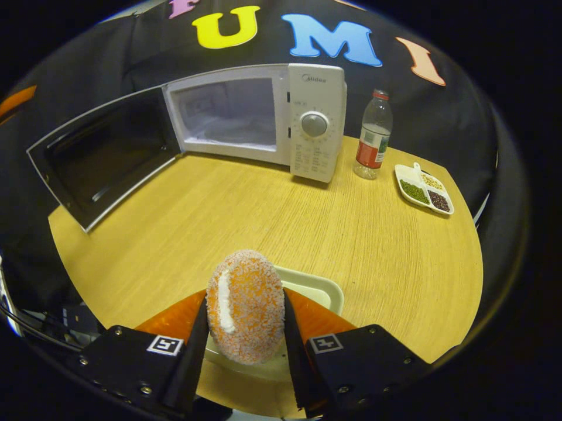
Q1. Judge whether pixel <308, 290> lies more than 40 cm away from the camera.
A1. No.

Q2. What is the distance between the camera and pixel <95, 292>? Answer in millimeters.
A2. 158 mm.

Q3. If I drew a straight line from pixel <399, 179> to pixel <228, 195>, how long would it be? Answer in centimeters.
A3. 38.3 cm.

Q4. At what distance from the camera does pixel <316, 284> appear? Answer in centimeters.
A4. 19.6 cm.

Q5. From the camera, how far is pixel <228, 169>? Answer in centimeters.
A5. 39.9 cm.

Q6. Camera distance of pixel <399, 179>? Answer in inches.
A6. 14.5 in.

